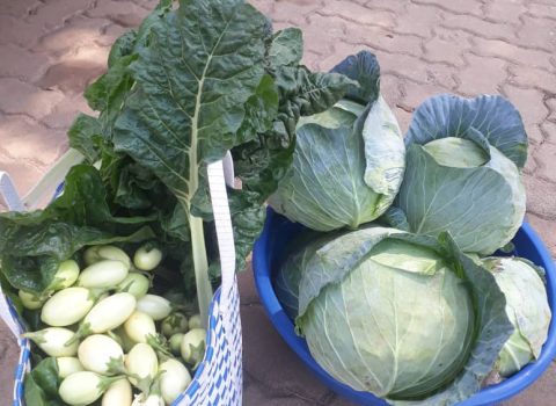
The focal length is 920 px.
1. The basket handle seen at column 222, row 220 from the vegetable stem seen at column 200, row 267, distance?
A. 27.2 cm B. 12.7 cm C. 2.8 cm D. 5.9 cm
B
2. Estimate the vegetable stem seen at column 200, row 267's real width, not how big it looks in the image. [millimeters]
17 mm.
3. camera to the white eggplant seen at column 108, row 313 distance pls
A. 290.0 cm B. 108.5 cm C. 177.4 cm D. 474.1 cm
B
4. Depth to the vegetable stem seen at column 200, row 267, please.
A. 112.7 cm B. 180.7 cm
A
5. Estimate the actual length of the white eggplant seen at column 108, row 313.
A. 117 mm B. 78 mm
B
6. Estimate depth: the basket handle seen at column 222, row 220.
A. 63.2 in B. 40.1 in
B
